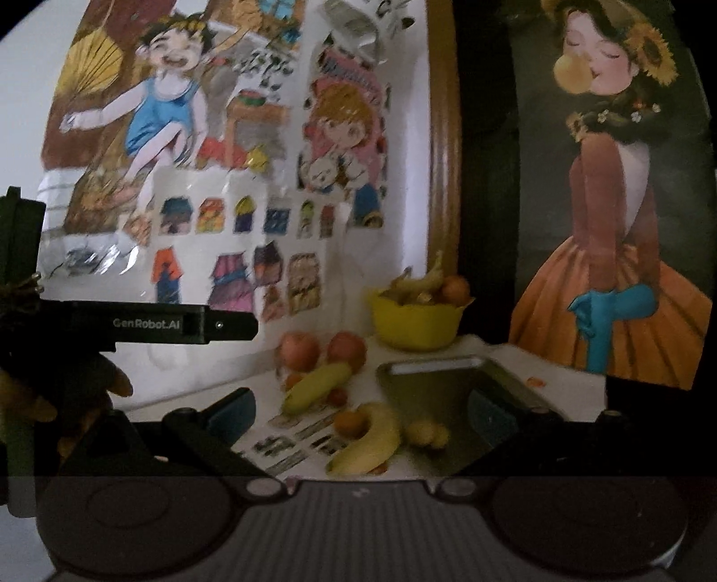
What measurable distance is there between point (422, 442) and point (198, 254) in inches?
13.91

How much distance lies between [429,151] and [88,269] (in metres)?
0.71

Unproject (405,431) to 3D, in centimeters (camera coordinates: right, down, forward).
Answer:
(4.5, 12.3, 32.0)

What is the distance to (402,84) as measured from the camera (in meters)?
0.68

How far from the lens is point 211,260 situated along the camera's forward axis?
414mm

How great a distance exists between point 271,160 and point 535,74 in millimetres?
796

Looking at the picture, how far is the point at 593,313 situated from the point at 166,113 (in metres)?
0.97

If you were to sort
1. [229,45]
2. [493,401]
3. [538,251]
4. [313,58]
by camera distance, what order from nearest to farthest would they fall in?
1. [493,401]
2. [229,45]
3. [313,58]
4. [538,251]

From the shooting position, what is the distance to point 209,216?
395 millimetres

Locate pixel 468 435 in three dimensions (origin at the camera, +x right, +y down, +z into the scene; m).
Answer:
(0.122, 0.144, 0.348)

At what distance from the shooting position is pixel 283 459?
11.81 inches

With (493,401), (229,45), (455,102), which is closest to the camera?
(493,401)

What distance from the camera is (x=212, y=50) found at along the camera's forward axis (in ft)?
1.06

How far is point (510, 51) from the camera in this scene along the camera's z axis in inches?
26.81

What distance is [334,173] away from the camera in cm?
57.1

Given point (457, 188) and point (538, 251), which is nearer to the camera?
point (457, 188)

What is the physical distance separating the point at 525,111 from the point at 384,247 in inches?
22.82

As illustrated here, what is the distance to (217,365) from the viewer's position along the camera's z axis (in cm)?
44.2

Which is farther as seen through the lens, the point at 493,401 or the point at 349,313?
the point at 349,313

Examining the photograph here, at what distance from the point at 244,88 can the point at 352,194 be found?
29.6 centimetres

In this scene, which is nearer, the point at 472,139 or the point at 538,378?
the point at 538,378

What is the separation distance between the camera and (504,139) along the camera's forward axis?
776 mm

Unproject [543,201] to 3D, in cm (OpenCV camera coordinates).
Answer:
(48.0, -28.8, 74.8)
